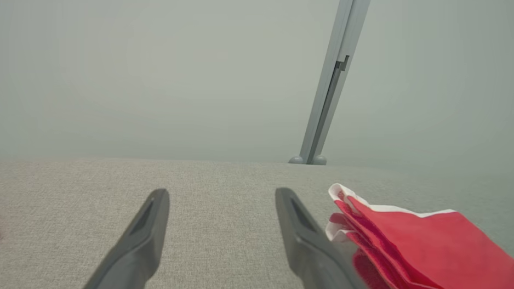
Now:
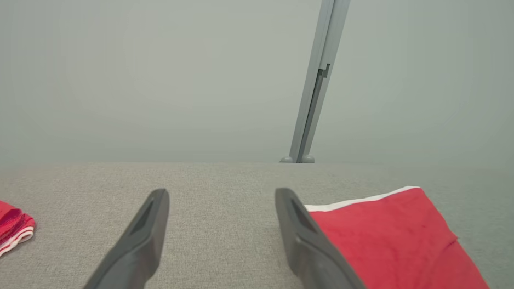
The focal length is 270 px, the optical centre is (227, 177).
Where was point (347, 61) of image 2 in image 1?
[368, 53]
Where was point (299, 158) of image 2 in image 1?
[310, 159]
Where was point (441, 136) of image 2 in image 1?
[464, 139]
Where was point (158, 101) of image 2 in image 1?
[158, 92]
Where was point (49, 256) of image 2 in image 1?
[7, 277]
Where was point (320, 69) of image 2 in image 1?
[338, 62]
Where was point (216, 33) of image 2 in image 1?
[224, 17]
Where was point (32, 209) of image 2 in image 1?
out of view
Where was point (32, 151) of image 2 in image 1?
[21, 143]
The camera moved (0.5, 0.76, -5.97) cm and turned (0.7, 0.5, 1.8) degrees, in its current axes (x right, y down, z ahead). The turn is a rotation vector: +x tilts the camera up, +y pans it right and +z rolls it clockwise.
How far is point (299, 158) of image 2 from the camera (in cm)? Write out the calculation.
In image 1: (310, 159)
Lens distortion: small
Corrected for the turn = (310, 159) rotated by (-0.7, -0.5, -1.8) degrees = (307, 160)
Disparity in x = 307 − 299 = 8 px, too small to triangulate
Depth ≈ 82.6 cm
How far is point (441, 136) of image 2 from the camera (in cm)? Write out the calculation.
In image 1: (464, 139)
Lens distortion: too large to triangulate
Depth ≈ 82.8 cm
